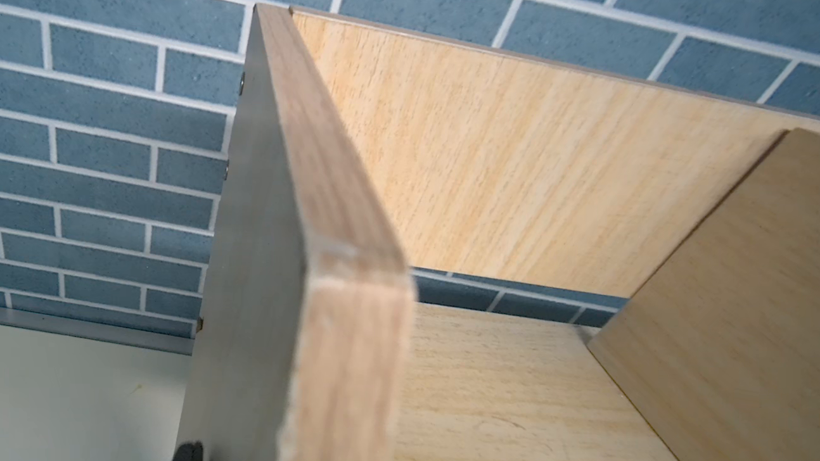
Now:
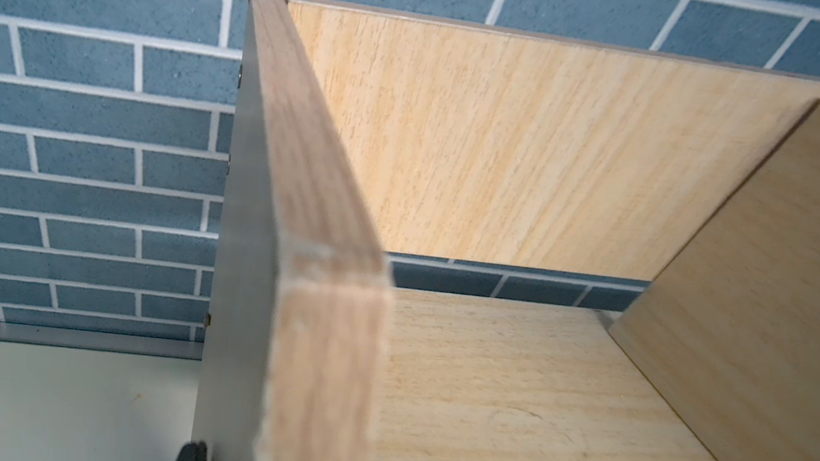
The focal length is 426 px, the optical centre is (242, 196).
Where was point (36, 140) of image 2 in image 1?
[57, 132]
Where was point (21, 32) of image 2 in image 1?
[52, 28]
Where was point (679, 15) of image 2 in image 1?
[675, 50]
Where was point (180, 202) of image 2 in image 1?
[191, 201]
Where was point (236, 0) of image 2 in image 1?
[252, 9]
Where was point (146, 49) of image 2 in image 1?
[169, 52]
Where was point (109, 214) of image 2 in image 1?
[122, 208]
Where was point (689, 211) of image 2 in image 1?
[671, 227]
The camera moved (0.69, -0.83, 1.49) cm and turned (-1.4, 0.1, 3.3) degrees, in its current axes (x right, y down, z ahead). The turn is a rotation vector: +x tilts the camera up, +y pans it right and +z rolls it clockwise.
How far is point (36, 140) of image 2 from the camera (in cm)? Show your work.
Same point in image 1: (57, 132)
Lens distortion: small
Corrected for the turn = (57, 132) rotated by (1.4, -0.1, -3.3) degrees = (52, 132)
Disparity in x = 52 − 36 = 16 px
Pixels from centre = 52 − 242 = -190 px
Depth = (focal length × move right − pixels from centre × move ahead) ÷ disparity = (426 × 0.69 − (-190) × 1.49) ÷ 16 = (293.94 − (-283.1)) ÷ 16 = 577.04 ÷ 16 = 36.1 cm
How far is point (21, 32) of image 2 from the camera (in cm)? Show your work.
Same point in image 1: (52, 28)
Lens distortion: small, but non-square pixels can throw off triangulation
Depth by eye ≈ 31.6 cm
